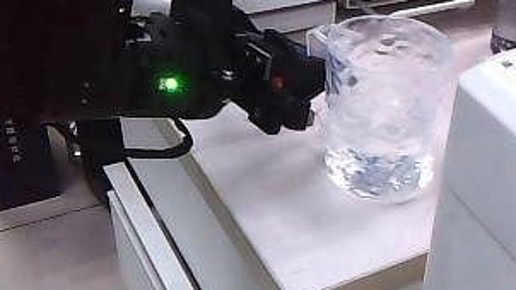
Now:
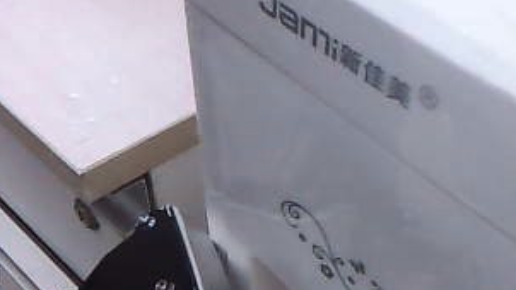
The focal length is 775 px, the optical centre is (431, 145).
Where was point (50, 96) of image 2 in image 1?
[277, 221]
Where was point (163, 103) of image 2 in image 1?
[375, 245]
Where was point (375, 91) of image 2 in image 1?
out of view
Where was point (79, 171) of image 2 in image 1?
out of view
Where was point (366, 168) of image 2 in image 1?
out of view
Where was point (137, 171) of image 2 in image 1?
out of view
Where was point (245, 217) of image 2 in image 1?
out of view
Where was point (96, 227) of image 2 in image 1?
out of view
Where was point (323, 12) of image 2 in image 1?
out of view
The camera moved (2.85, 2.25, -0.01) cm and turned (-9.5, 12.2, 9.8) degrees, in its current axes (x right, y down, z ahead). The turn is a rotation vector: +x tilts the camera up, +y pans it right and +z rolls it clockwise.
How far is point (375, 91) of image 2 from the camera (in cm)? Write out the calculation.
Same point in image 1: out of view, so can't triangulate
Estimated depth ~ 21.2 cm
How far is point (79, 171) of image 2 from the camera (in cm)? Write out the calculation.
Same point in image 1: out of view, so can't triangulate
Estimated depth ~ 41.7 cm
